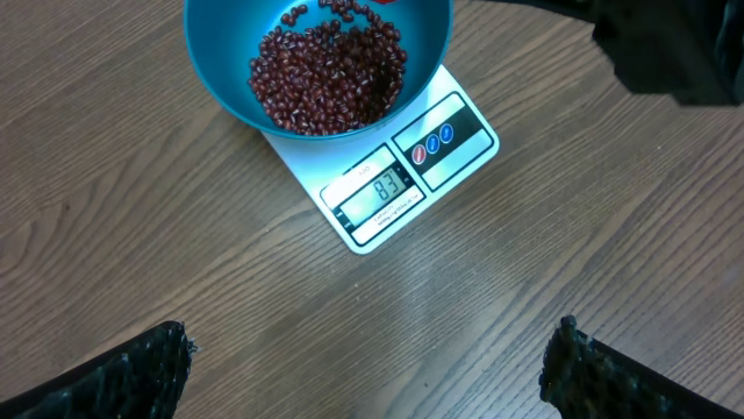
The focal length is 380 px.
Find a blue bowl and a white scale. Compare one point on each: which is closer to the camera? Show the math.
Blue bowl: at (226, 23), depth ~ 26.6 cm
White scale: at (373, 176), depth ~ 30.3 cm
Depths: 26.6 < 30.3
Closer: blue bowl
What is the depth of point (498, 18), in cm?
34.1
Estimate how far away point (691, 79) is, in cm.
9.1
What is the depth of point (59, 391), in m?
0.060
